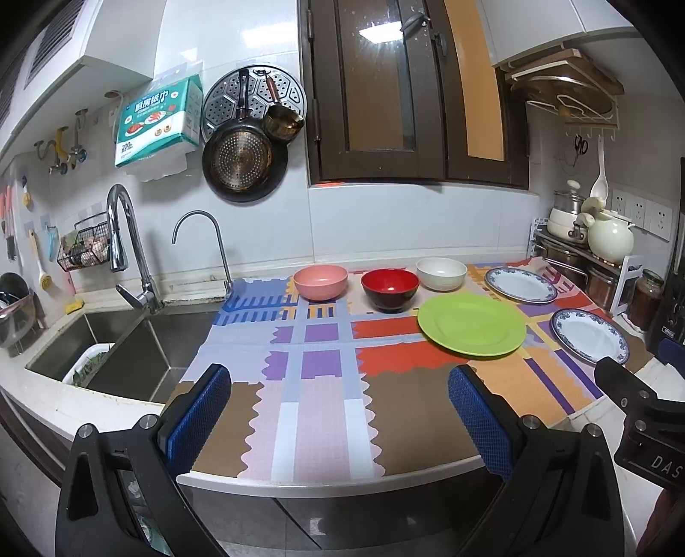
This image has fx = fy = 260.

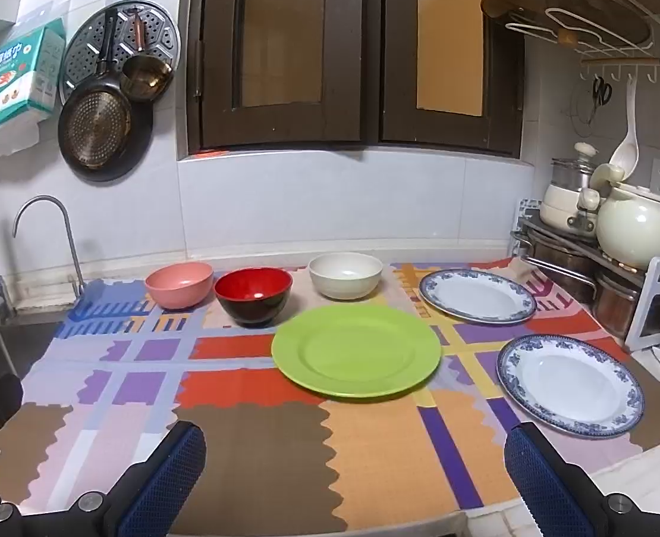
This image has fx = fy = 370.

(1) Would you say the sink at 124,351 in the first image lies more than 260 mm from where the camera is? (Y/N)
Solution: Y
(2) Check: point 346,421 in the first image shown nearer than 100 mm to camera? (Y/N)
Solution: N
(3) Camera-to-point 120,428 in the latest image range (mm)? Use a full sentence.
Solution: The z-distance from the camera to point 120,428 in the latest image is 334 mm.
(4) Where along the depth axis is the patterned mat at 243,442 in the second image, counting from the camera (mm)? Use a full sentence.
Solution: Seen from the camera, the patterned mat at 243,442 in the second image lies at a depth of 329 mm.
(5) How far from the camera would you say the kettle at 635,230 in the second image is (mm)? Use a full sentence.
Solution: From where the picture was taken, the kettle at 635,230 in the second image is about 416 mm away.
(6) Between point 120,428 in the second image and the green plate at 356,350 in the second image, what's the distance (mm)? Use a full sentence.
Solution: distance from point 120,428 in the second image to the green plate at 356,350 in the second image is roughly 315 mm
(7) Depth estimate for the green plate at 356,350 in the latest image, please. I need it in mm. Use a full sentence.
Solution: The z-distance from the camera to the green plate at 356,350 in the latest image is 475 mm.
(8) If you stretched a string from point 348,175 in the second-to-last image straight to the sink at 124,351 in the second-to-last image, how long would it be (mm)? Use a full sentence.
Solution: In the real scene, point 348,175 in the second-to-last image and the sink at 124,351 in the second-to-last image are separated by 766 mm, point to point.
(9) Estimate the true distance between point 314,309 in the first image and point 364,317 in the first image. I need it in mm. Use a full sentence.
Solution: Taking depth into account, point 314,309 in the first image and point 364,317 in the first image are 113 mm apart.
